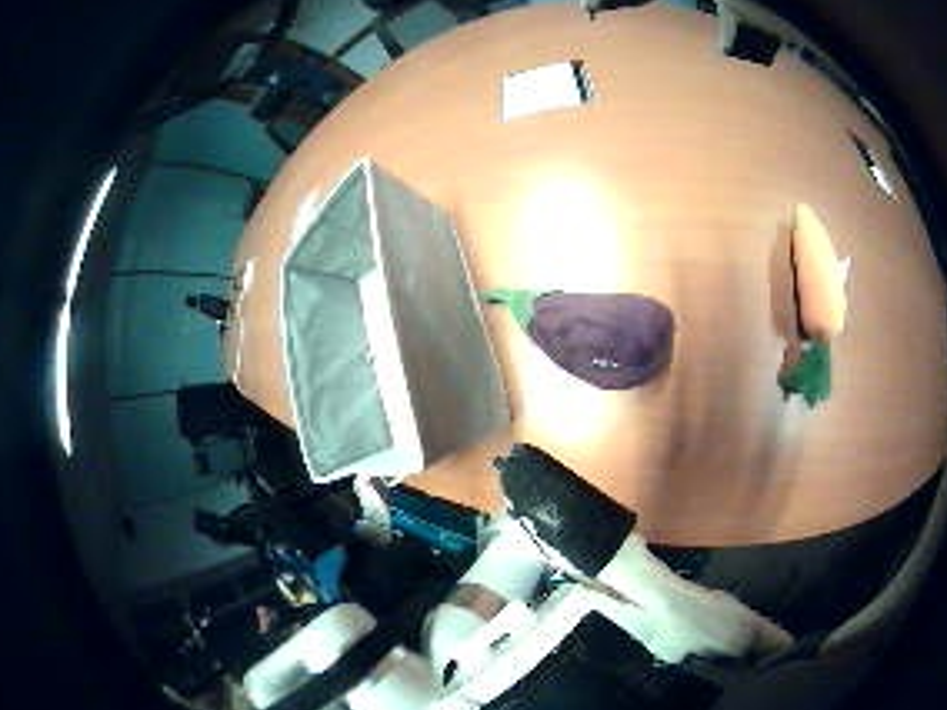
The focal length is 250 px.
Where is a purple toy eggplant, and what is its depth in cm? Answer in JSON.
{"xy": [611, 338], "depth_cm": 18.6}
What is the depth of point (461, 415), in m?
0.23
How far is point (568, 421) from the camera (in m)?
0.29
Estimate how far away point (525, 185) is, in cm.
28.8
